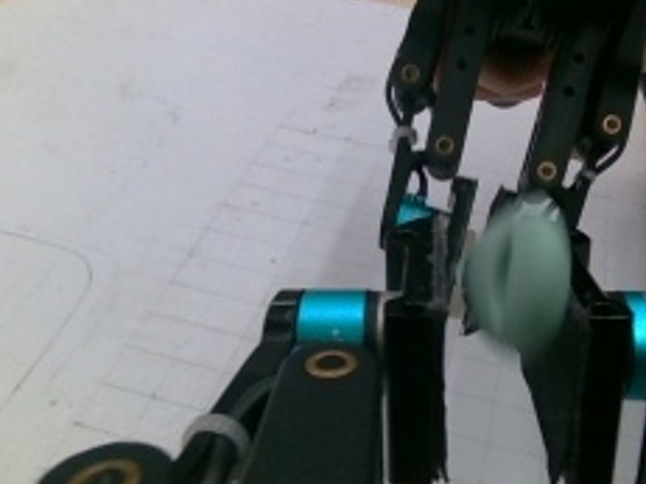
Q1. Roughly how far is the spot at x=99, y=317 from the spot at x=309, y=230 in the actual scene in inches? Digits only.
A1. 4.4

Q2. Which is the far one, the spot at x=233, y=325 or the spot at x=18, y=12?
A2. spot at x=18, y=12

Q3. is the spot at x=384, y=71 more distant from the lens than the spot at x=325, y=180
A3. Yes.

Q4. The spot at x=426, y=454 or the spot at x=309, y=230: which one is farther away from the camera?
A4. spot at x=309, y=230

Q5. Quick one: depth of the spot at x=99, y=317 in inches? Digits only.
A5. 11.9

